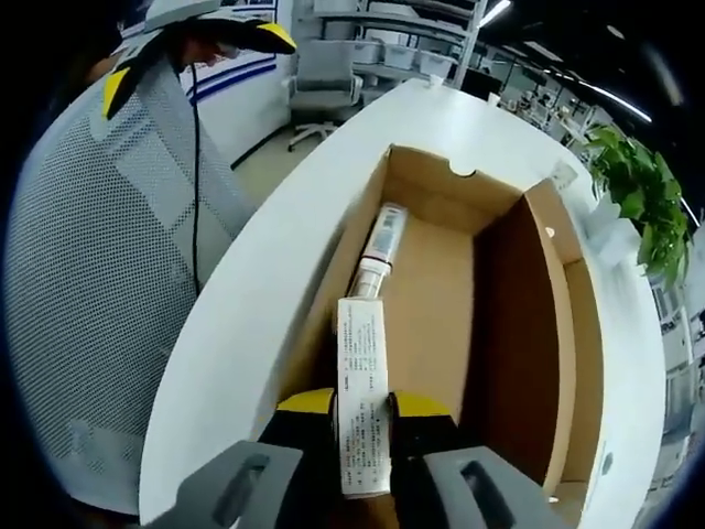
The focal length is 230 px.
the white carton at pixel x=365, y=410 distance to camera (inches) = 4.1
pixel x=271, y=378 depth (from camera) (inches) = 6.6
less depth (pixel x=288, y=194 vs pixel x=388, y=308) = pixel x=388, y=308
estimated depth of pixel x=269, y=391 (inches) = 6.3
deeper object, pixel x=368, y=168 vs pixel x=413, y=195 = pixel x=368, y=168
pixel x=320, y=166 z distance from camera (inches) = 12.2
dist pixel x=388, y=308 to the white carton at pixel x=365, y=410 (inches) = 4.5
